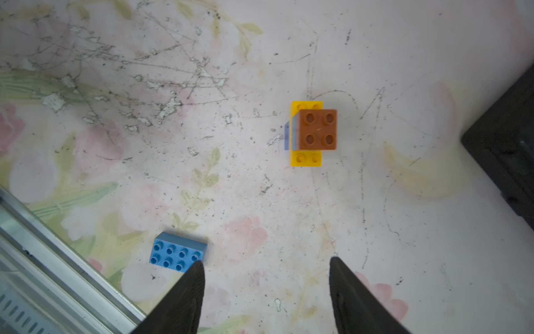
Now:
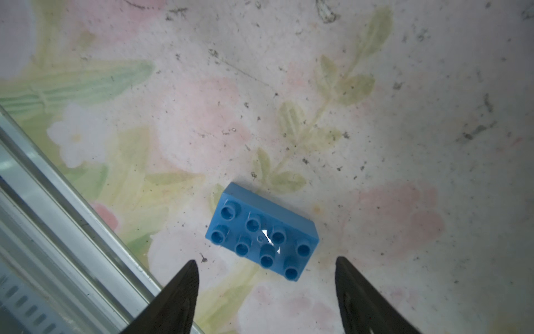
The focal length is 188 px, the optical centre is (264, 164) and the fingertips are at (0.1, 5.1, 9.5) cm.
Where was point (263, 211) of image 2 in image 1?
[174, 243]
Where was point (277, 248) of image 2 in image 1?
[184, 260]
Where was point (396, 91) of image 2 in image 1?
[229, 178]
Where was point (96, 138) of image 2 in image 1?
[88, 222]
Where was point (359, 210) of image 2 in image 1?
[227, 233]
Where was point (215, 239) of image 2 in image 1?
[153, 262]
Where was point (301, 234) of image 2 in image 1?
[193, 251]
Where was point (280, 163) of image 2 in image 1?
[185, 218]
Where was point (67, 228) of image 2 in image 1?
[71, 276]
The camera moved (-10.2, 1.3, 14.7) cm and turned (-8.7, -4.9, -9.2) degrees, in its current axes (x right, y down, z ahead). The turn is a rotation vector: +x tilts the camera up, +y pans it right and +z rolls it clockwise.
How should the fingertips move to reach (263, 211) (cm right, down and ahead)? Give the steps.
Match in image 1: (174, 243)
Lens distortion: small
Corrected for the turn = (174, 243) rotated by (8.7, 4.9, 9.2) degrees = (188, 196)
Disparity in x = 188 - 263 = -75 px
Pixels from centre = 188 - 264 = -76 px
Depth = (focal length · move right - pixels from centre · move ahead) / disparity = (188 · (-10.2) - (-76) · 14.7) / (-75) = (-1917.6 - (-1117.2)) / (-75) = -800.4 / (-75) = 10.7 cm
Right of the camera ≈ -0.1 cm
Down from the camera ≈ 2.5 cm
From the fingertips = (right, down, depth) - fingertips = (-0.1, 2.5, 10.7) - (0.1, 5.1, 9.5) = (-0.2, -2.6, 1.2) cm
Is that point where the fingertips would close? no
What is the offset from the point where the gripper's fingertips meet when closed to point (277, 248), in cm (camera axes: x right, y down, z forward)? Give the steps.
Match in image 1: (184, 260)
Lens distortion: small
Corrected for the turn = (184, 260) rotated by (8.7, 4.9, 9.2) degrees = (195, 213)
Disparity in x = 195 - 277 = -82 px
Pixels from centre = 195 - 264 = -69 px
Depth = (focal length · move right - pixels from centre · move ahead) / disparity = (188 · (-10.2) - (-69) · 14.7) / (-82) = (-1917.6 - (-1014.3)) / (-82) = -903.3 / (-82) = 11.0 cm
Right of the camera ≈ 0.8 cm
Down from the camera ≈ 4.6 cm
From the fingertips = (right, down, depth) - fingertips = (0.8, 4.6, 11.0) - (0.1, 5.1, 9.5) = (0.7, -0.5, 1.5) cm
Is that point where the fingertips would close? no
